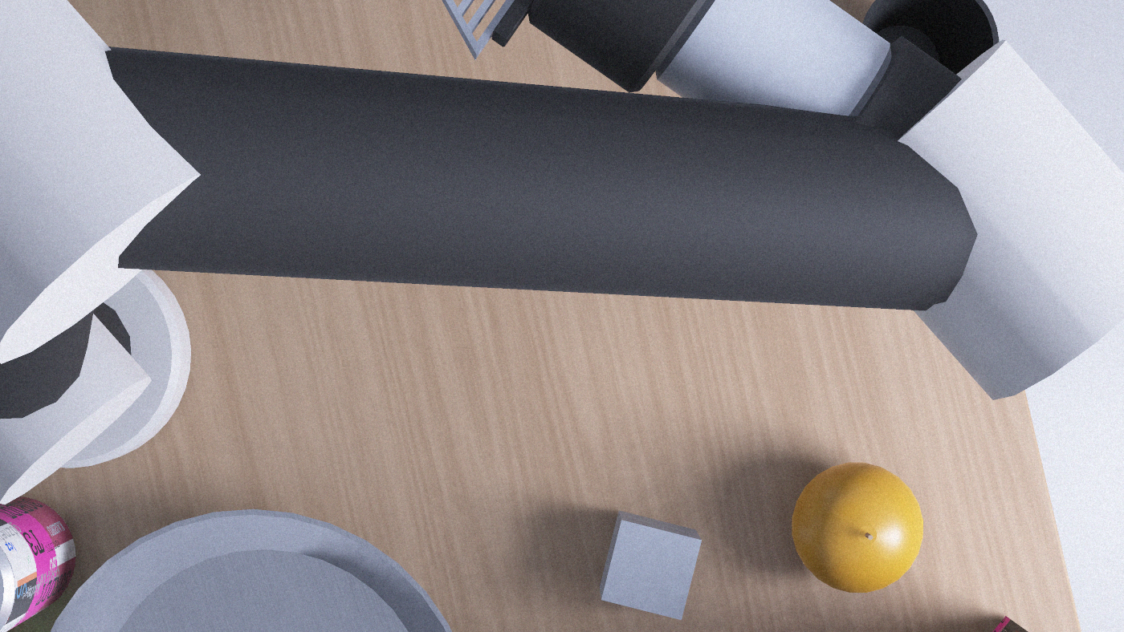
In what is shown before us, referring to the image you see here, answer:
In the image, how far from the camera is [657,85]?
101.7cm

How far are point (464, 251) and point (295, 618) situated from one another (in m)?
0.466

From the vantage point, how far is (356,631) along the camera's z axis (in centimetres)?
101.6

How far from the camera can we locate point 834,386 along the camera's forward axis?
1019mm

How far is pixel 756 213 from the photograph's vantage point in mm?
627

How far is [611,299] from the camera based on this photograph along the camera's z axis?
40.08 inches

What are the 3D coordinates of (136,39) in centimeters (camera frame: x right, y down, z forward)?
(-23.5, -15.3, 101.7)

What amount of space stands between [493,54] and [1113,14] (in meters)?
0.886

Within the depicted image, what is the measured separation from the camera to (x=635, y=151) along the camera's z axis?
615 mm

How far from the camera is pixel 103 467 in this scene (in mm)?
1019

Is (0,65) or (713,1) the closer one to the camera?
(0,65)

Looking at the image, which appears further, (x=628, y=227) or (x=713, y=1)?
(x=713, y=1)

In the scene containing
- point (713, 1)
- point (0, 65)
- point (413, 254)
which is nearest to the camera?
point (0, 65)

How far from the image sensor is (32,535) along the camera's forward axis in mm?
954

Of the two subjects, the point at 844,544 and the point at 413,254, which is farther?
the point at 844,544

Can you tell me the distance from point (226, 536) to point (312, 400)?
0.287 feet

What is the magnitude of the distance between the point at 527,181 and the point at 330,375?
1.442 feet

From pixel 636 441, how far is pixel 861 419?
0.410 ft

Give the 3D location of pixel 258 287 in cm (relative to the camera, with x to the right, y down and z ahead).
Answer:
(-16.8, -1.6, 101.8)

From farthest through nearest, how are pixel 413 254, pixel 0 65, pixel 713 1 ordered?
pixel 713 1 → pixel 413 254 → pixel 0 65

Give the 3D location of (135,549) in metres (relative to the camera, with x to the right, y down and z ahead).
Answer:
(-0.226, 0.124, 0.976)

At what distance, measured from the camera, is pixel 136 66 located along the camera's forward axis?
1.889 feet

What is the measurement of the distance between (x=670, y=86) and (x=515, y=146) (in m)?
0.103
